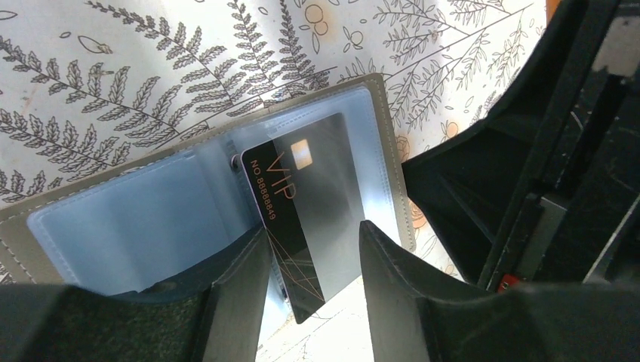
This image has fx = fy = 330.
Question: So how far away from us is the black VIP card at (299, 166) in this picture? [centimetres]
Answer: 14.0

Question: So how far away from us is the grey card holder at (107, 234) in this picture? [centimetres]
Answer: 11.6

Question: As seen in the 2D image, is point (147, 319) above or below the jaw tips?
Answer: below

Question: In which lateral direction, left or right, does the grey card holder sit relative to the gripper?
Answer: left

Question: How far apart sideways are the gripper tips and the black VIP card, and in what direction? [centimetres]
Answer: left 0.7

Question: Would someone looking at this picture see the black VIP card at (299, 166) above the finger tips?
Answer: yes

